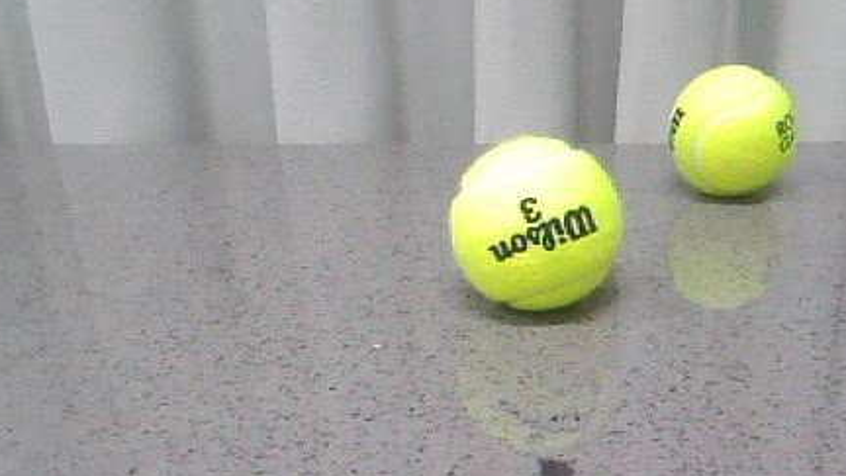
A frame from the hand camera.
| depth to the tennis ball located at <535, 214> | 35 cm |
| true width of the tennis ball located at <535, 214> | 7 cm |
